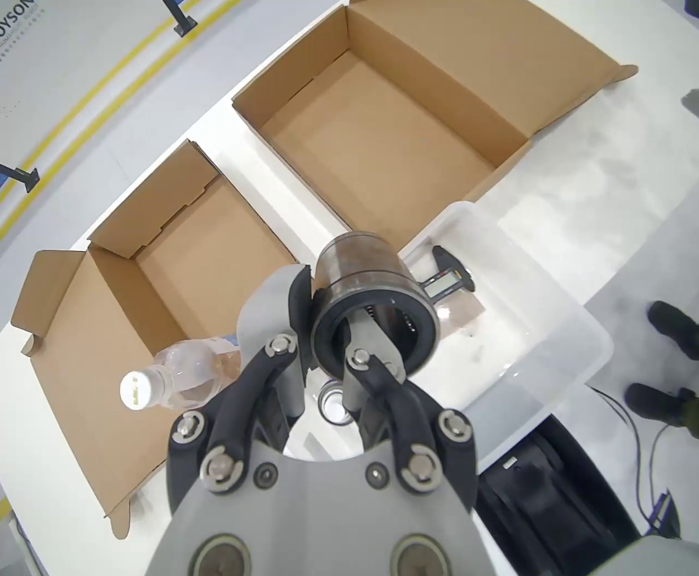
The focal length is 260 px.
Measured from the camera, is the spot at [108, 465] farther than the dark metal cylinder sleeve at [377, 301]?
yes
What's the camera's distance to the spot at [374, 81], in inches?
15.6 in
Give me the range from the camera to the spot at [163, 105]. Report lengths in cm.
144.4 cm
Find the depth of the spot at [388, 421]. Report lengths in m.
0.075 m
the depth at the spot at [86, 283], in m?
0.336 m
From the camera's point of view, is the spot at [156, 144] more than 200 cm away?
no
